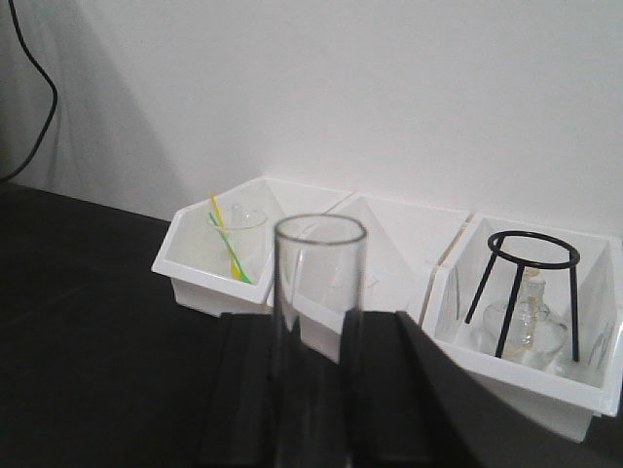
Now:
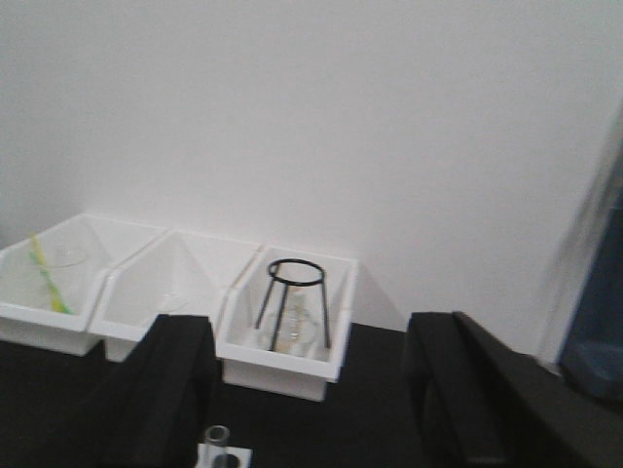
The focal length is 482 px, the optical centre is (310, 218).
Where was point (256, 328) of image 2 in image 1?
[466, 321]
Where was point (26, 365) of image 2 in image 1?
[203, 336]
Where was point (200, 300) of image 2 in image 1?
[392, 279]
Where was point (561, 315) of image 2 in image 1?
out of view
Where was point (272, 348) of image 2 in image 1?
[498, 353]
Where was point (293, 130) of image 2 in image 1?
[528, 53]
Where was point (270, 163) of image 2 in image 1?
[489, 103]
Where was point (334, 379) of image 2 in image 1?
[607, 415]
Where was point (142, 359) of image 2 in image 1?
on the gripper
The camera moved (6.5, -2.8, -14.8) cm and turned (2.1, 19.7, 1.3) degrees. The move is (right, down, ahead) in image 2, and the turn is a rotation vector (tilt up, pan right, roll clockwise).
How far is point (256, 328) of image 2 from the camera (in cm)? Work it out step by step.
In image 1: (466, 321)
Lens distortion: small
With the camera's turn undone = (466, 321) rotated by (-2.1, -19.7, -1.3) degrees = (298, 333)
Shift in x = 298 - 256 = 42 px
Pixels from centre = 298 - 310 = -12 px
Depth = (focal length * move right - pixels from centre * move ahead) / shift = (482 * 6.5 - (-12) * (-14.8)) / 42 = (3133 - 177.6) / 42 = 2955.4 / 42 = 70.4 cm
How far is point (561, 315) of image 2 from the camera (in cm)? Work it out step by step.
In image 1: out of view, so can't triangulate
Depth by eye ~ 73.8 cm
